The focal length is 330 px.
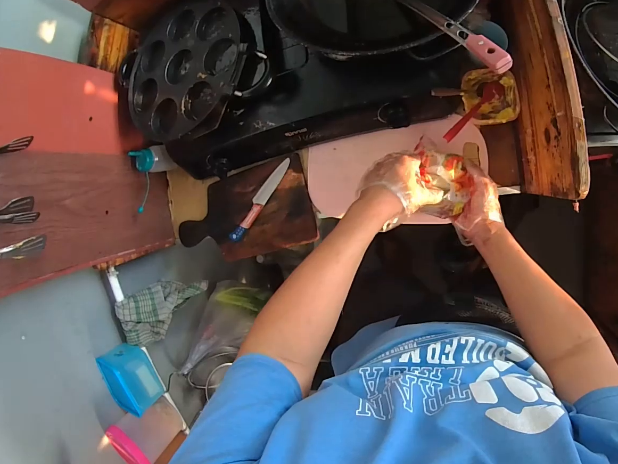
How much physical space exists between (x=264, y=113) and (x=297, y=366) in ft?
1.433

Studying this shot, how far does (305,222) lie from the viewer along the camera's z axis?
646 millimetres

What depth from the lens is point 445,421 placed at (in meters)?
0.226

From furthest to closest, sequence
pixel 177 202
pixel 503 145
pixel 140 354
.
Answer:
pixel 177 202
pixel 140 354
pixel 503 145

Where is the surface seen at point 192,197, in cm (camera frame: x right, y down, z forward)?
(-27.9, -8.0, 73.6)

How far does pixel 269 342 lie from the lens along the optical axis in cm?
36.2

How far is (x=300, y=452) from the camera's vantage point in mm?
213

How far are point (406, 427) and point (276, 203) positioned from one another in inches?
20.23

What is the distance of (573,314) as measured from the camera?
30.0cm

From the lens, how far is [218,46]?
514 mm

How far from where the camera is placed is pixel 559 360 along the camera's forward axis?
0.279m

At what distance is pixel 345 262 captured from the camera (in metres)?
0.411

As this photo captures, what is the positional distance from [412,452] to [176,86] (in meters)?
0.635

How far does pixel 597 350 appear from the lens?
0.835 ft

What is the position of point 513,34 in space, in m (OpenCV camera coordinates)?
(0.302, -0.335, 0.386)

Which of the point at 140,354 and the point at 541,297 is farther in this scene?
the point at 140,354

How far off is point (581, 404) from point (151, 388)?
78.1 centimetres

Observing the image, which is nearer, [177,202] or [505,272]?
[505,272]

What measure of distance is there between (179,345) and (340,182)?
639mm

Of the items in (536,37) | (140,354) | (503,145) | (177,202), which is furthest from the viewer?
(177,202)

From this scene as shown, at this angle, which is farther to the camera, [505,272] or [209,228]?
[209,228]

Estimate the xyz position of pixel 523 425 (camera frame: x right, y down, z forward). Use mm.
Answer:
(157, 154, 183)

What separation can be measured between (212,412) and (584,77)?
2.423 ft
